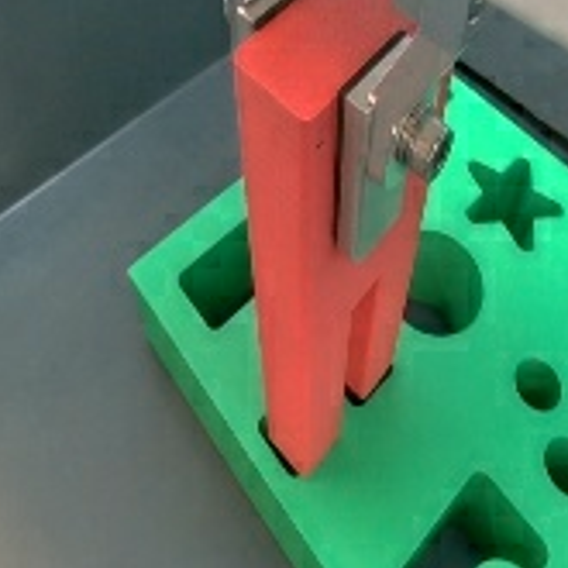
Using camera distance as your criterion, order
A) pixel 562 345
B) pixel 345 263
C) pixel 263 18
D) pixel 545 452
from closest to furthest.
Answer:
pixel 263 18 → pixel 345 263 → pixel 545 452 → pixel 562 345

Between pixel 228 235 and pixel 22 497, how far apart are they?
0.150 metres

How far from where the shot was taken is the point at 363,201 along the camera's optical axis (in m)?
0.127

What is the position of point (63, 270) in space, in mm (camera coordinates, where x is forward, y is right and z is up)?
(350, -143, 7)

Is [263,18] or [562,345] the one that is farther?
[562,345]

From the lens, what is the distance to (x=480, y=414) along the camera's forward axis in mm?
247

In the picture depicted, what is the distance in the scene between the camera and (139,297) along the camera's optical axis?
28.5cm

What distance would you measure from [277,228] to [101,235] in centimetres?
25.5

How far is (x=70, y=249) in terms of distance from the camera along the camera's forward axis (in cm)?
35.8

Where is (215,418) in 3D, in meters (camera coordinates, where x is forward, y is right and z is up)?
(0.263, -0.034, -0.049)

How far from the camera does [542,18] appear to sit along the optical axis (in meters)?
0.072

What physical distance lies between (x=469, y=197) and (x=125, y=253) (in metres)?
0.218

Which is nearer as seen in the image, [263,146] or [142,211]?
[263,146]

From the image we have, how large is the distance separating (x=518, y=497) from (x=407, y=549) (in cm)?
5.2

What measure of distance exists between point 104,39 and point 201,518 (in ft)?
0.845

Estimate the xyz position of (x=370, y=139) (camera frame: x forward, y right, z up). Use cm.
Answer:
(11.3, 1.8, 2.3)

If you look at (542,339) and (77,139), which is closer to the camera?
(542,339)

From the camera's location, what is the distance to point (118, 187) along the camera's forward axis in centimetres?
38.4

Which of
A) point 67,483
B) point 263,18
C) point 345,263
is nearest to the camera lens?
point 263,18

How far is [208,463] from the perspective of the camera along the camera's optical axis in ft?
0.950

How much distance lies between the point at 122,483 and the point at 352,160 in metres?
0.218

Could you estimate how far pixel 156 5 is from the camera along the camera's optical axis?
0.396m

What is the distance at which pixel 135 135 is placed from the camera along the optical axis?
40.8 cm
